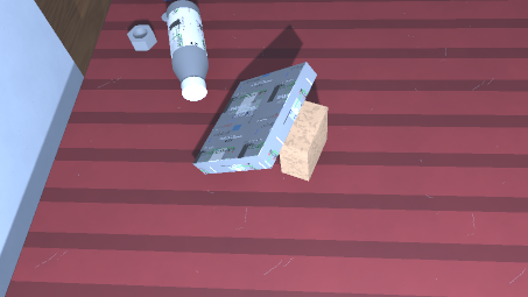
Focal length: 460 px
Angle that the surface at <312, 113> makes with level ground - 0 deg
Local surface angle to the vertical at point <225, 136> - 53 deg
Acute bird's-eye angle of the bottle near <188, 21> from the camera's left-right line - 79 deg
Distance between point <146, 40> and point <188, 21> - 0.070 meters
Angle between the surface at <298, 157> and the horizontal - 90 deg
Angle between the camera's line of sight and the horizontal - 57 deg
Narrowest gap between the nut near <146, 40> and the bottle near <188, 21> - 0.022 meters
